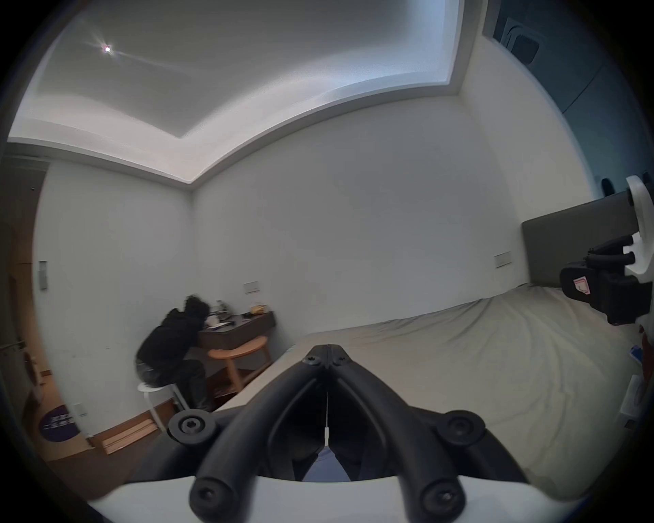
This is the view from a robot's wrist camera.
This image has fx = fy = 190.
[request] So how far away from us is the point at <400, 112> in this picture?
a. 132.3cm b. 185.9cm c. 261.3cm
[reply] a.
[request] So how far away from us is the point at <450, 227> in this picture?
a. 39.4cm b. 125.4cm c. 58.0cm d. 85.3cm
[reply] b.
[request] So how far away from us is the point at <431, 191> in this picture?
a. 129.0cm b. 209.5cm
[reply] a.
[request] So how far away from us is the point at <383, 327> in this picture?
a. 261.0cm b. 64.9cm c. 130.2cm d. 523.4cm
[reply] c.
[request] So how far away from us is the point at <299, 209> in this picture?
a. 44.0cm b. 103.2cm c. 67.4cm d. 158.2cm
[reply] d.
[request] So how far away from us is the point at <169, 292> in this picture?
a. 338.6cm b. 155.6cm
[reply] b.
